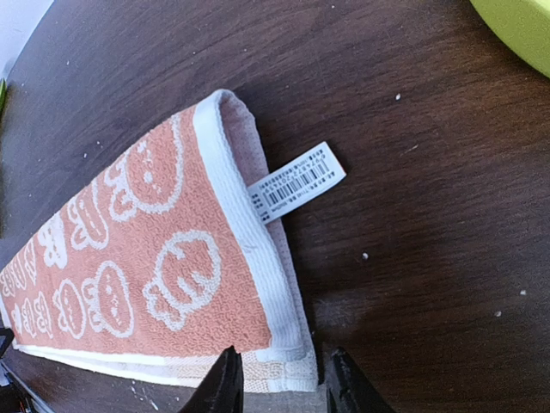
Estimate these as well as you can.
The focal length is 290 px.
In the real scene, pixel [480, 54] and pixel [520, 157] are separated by 4.2 centimeters, point to point.
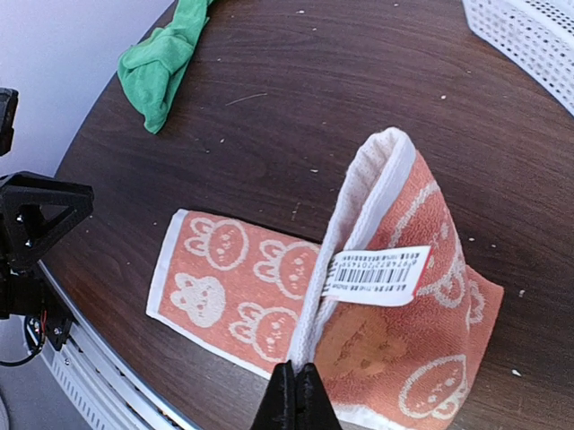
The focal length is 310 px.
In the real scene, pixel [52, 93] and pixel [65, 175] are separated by 17.5 centimeters, point to point.
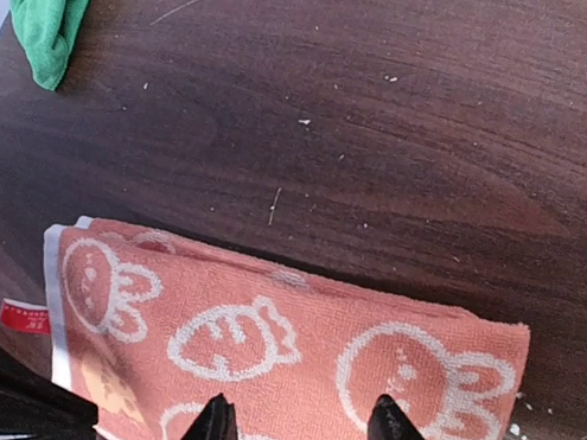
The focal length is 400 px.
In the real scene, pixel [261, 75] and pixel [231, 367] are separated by 14.9 centimeters, point to point.
